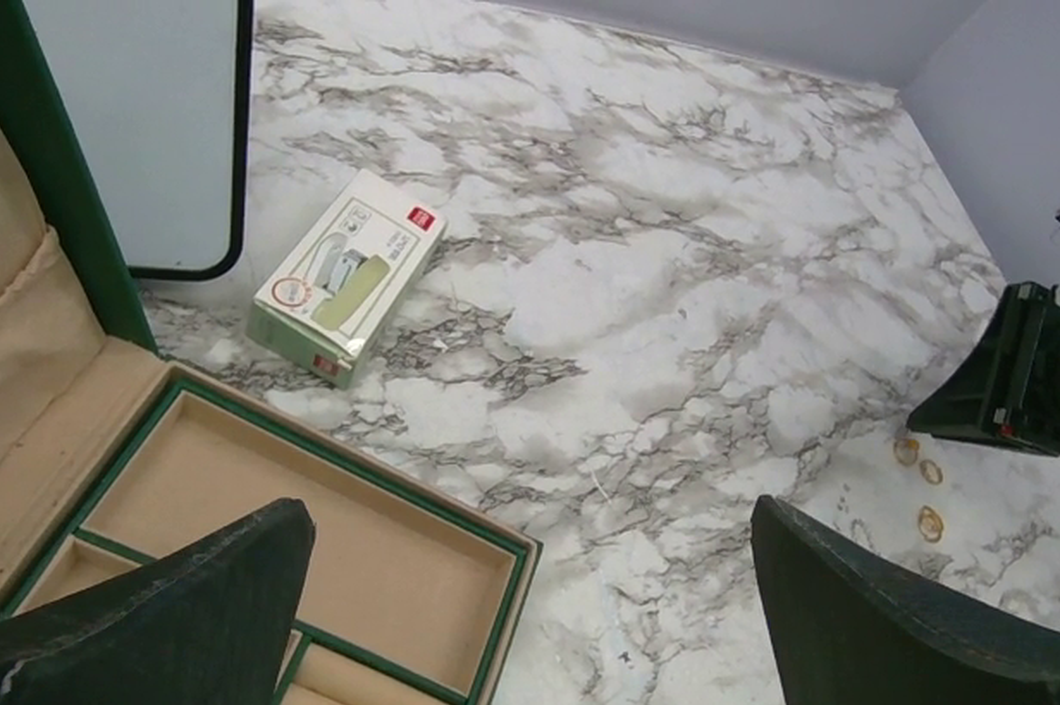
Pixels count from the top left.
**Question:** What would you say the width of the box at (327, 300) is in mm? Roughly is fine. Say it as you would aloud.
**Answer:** Fifty-four millimetres

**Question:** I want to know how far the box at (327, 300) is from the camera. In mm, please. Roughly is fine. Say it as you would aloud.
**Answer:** Three hundred fifty-four millimetres

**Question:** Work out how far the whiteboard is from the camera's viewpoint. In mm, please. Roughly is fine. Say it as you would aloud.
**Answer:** Two hundred eighty-nine millimetres

